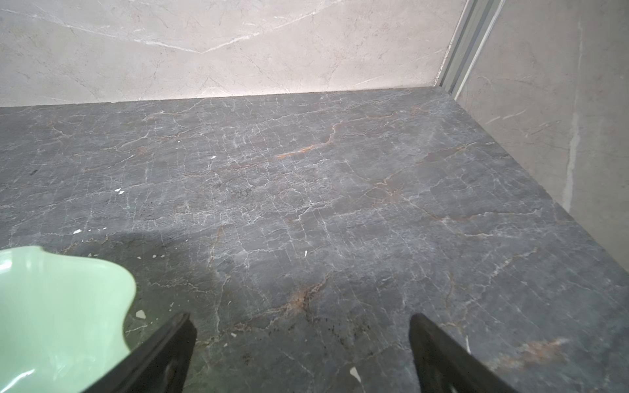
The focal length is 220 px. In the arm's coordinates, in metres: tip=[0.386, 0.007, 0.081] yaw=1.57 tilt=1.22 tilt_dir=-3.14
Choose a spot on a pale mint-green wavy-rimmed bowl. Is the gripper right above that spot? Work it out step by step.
Pale mint-green wavy-rimmed bowl: at (66, 298)
Where the gripper would land: (303, 356)
Gap right in the image ≈ -0.141 m
Gap up in the image ≈ 0.022 m
Image right, in the arm's axes = (cos(yaw), sin(yaw)) = (cos(1.57), sin(1.57)) = (0.001, 1.000)
Image up, in the arm's axes = (-sin(yaw), cos(yaw)) = (-1.000, 0.001)
Move = gap right * image right + gap up * image up = -0.141 * (0.001, 1.000) + 0.022 * (-1.000, 0.001) = (-0.022, -0.141) m
New position = tip + move = (0.386, 0.007) + (-0.022, -0.141) = (0.364, -0.134) m
Distance to move = sqrt((-0.022)^2 + (-0.141)^2) = 0.143 m
Lined up (within 0.02 m)? 0.143 >= 0.02, so no
